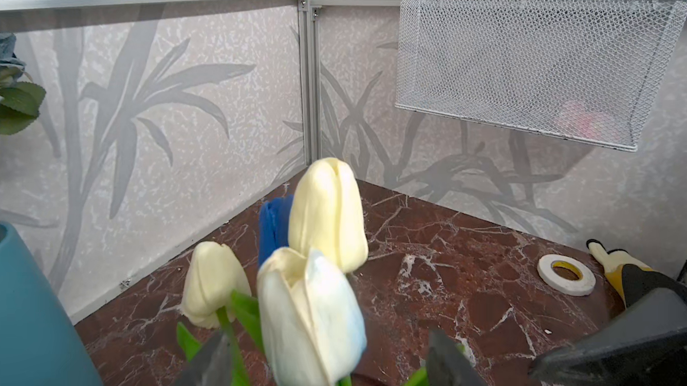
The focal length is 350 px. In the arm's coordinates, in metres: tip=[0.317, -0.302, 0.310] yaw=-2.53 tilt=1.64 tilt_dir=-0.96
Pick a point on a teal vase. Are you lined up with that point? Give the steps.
Teal vase: at (6, 359)
Where the gripper would land if lowered vertically: below the picture
Error right in the picture ~ -0.257 m
Error up in the picture ~ 0.129 m
Picture right, in the arm's axes = (cos(yaw), sin(yaw)) = (cos(-2.53), sin(-2.53)) = (-0.819, -0.574)
Picture up, in the arm's axes = (-sin(yaw), cos(yaw)) = (0.574, -0.819)
Move = error right * picture right + error up * picture up = -0.257 * (-0.819, -0.574) + 0.129 * (0.574, -0.819) = (0.285, 0.042) m
Target = tip + move = (0.317, -0.302) + (0.285, 0.042) = (0.602, -0.260) m
Length of the move = sqrt(0.285**2 + 0.042**2) = 0.288 m
Lined up (within 0.02 m)? 0.288 >= 0.02, so no
